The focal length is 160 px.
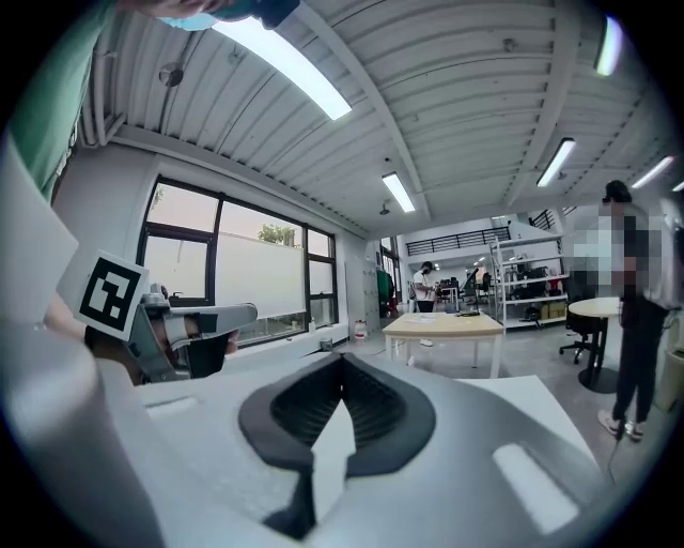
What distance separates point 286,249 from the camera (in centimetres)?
281.8

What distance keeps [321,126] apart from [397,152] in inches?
40.53

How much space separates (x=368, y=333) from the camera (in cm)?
339.0

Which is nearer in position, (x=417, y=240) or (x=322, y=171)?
(x=322, y=171)

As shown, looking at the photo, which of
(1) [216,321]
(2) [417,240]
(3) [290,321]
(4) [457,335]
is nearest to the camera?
(1) [216,321]

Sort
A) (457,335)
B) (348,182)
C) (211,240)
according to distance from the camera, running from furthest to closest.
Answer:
(348,182) → (211,240) → (457,335)

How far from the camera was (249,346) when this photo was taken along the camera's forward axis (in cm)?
202.2

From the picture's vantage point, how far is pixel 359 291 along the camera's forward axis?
11.150 ft

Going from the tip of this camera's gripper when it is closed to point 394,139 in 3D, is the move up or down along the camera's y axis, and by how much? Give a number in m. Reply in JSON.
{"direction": "up", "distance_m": 1.475}

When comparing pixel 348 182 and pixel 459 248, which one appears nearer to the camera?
pixel 348 182

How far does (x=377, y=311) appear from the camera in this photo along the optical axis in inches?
153.38

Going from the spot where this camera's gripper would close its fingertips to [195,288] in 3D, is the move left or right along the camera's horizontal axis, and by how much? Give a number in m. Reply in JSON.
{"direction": "left", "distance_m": 1.807}

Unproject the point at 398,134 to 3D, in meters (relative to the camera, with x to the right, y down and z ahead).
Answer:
(0.556, -1.430, 1.325)

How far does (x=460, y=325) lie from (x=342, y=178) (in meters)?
2.479

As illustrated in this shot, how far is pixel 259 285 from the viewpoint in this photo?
7.542 ft

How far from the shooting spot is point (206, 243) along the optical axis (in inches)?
66.51

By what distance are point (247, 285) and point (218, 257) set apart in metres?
0.564

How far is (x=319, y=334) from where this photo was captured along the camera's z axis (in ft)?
9.287

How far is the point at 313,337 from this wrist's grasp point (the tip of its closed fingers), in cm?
290.1

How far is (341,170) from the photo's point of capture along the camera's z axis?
2.154m

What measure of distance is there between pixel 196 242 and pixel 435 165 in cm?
347.0

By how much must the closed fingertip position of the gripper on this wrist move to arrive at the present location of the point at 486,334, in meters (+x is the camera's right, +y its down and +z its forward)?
(1.074, 0.415, 0.823)

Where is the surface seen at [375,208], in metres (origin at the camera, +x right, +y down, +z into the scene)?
(0.681, -1.397, 3.348)

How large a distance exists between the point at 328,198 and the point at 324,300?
214.5 cm

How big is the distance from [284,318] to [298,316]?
0.314 meters

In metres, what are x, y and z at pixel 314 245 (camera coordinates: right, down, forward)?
(-0.657, -0.585, 3.494)

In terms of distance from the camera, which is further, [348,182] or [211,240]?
[348,182]
